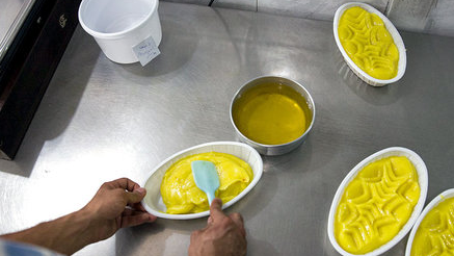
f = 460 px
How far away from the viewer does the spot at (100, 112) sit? It's 0.898 metres away.
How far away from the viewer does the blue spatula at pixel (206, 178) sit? It's 0.750 metres away.
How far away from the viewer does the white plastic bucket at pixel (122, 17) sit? It's 0.970 metres away.
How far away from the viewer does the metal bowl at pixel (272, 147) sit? It's 0.761 metres away.
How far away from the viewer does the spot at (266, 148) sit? It's 0.767 metres away.
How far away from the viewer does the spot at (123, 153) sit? It's 0.845 metres away.
